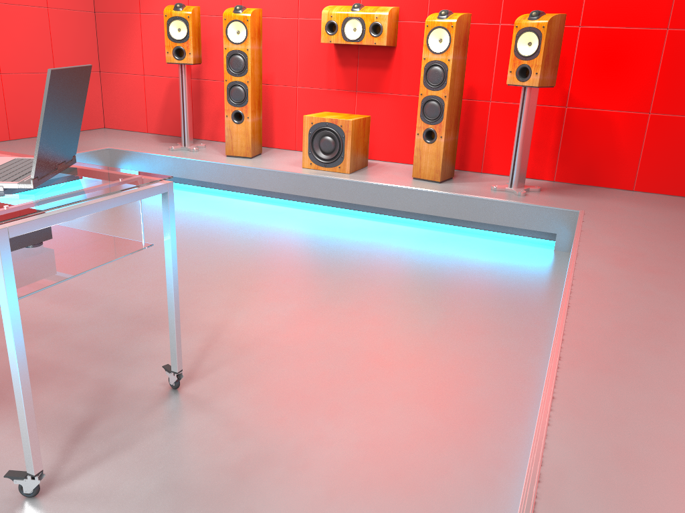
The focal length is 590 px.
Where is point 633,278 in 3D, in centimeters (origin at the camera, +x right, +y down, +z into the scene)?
(114, 9, 232)

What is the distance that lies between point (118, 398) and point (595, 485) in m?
1.36

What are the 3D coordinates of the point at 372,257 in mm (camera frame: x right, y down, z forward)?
(159, 5, 3178)

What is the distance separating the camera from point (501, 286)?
287 centimetres

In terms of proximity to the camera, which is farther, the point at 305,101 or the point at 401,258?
the point at 305,101

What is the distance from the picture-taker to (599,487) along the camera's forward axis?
118 centimetres

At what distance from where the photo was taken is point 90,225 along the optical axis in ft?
11.4

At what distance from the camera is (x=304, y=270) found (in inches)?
116

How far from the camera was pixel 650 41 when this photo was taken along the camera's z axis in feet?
11.9

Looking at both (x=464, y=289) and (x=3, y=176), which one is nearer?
(x=3, y=176)

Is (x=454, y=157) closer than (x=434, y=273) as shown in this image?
No

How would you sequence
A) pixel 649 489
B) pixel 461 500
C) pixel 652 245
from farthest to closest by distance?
pixel 652 245 > pixel 461 500 > pixel 649 489

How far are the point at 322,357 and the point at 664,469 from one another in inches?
45.8

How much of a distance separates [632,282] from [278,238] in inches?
74.2

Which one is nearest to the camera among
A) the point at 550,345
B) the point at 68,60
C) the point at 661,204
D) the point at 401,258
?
the point at 550,345

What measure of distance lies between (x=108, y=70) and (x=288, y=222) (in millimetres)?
2781

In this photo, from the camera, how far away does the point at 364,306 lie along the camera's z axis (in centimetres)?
257

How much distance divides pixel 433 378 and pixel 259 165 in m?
2.52

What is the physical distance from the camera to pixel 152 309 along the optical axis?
8.00ft

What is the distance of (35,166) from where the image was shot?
55.5 inches

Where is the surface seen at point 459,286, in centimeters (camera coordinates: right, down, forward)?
(56, 15, 283)

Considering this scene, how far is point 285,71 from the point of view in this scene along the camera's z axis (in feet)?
15.2

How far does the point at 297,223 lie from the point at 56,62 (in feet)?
9.14
